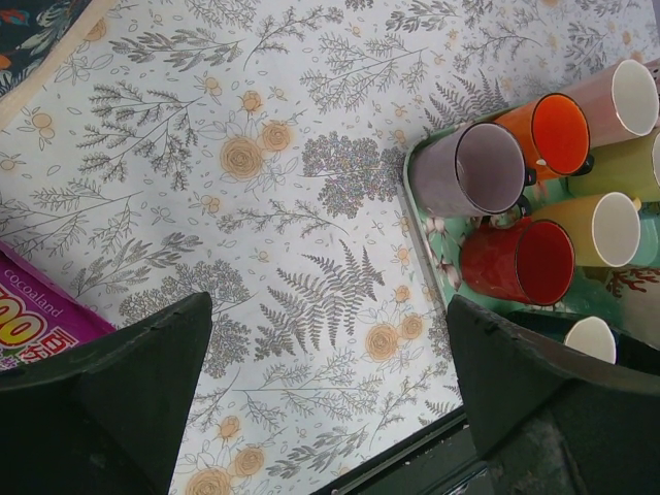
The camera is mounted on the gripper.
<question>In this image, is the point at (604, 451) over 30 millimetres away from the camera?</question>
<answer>Yes.</answer>
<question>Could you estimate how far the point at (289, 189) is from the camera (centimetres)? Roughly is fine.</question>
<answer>39 centimetres.</answer>
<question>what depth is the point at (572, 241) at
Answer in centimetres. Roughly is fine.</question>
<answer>43 centimetres.</answer>
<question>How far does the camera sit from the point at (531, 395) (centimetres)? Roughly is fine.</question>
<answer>9 centimetres.</answer>
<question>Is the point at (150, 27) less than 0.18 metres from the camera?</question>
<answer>No.</answer>
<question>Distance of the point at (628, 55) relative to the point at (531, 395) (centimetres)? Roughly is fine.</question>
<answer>75 centimetres.</answer>
